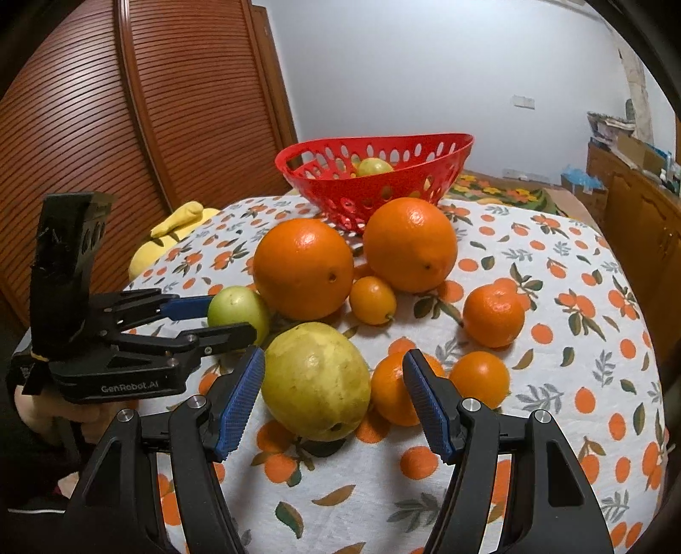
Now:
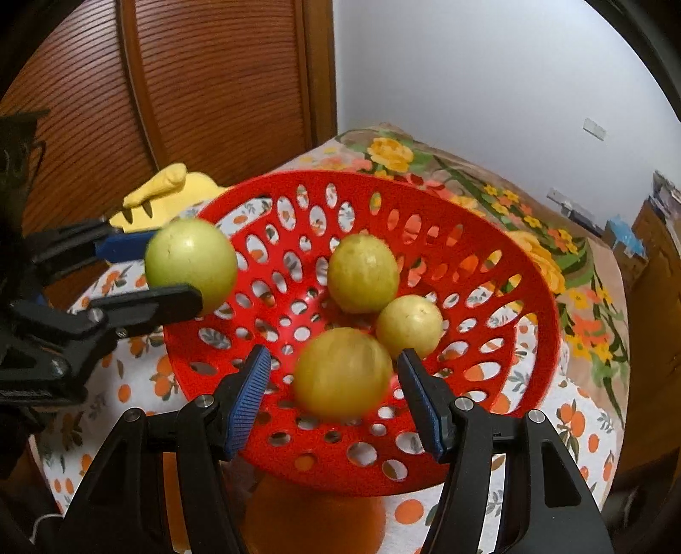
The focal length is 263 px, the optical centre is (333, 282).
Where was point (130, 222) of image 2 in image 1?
[161, 245]
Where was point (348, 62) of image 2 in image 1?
[303, 112]
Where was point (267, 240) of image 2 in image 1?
[315, 174]
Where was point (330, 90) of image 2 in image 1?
[293, 141]
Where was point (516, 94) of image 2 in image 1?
[450, 98]
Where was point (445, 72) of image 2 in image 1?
[387, 99]
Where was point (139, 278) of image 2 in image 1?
[205, 241]
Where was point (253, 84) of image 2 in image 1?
[237, 136]
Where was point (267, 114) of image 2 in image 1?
[253, 161]
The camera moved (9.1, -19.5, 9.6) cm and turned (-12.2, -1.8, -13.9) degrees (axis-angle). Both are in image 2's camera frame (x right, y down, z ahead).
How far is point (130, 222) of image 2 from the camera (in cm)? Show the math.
In image 1: (161, 245)
Lens distortion: too large to triangulate
Depth by eye ≈ 49.3 cm
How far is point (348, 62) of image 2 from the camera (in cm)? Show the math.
In image 1: (303, 112)
Lens distortion: too large to triangulate
Depth by eye ≈ 153.0 cm
